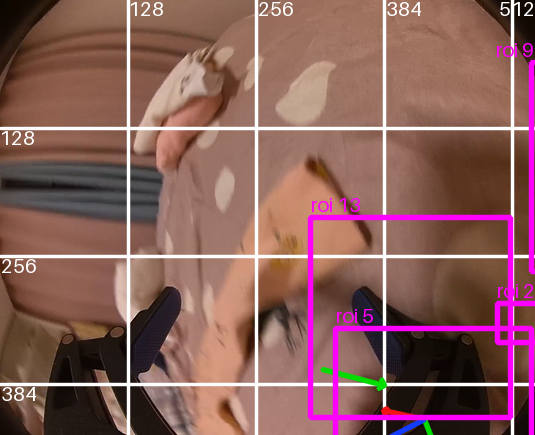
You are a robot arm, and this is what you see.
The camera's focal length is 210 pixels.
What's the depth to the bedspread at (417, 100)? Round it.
About 0.07 metres.

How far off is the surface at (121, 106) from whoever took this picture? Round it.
About 0.79 metres.

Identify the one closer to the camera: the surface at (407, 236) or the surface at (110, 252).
The surface at (407, 236).

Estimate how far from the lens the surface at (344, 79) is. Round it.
About 0.10 metres.

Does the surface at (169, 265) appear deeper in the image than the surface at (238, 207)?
Yes.

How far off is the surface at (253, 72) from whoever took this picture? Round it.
About 0.25 metres.

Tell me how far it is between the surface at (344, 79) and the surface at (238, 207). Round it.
About 0.19 metres.

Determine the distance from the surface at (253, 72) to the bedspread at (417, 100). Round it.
About 0.28 metres.

